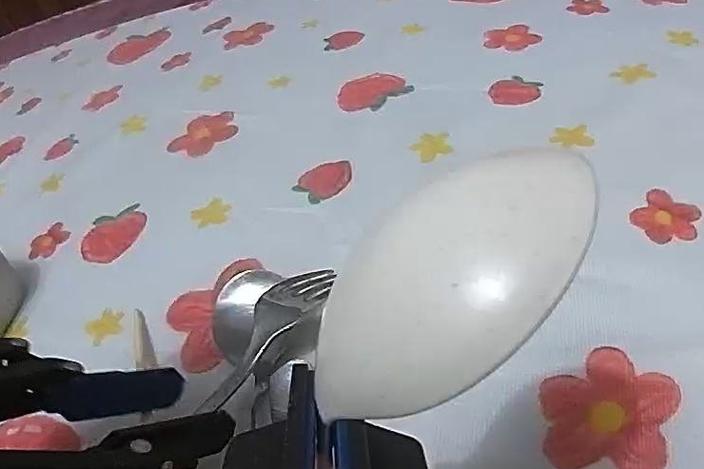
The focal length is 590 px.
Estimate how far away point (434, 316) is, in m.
0.10
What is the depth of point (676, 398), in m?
0.19
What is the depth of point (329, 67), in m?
0.44
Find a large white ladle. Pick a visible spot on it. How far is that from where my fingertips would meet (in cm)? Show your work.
Where the fingertips would meet: pixel (327, 402), depth ~ 12.9 cm
Large white ladle: pixel (460, 285), depth ~ 9.7 cm
Forward = object depth - fingertip depth = 9.7 - 12.9 = -3.2 cm
Right of the fingertips ~ 2.2 cm
Down from the fingertips ~ -2.9 cm
Total distance = sqrt(forward**2 + right**2 + down**2) = sqrt((-3.2)**2 + 2.2**2 + (-2.9)**2) = 4.8 cm
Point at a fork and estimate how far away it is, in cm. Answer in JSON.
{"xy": [280, 314], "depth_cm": 24.6}
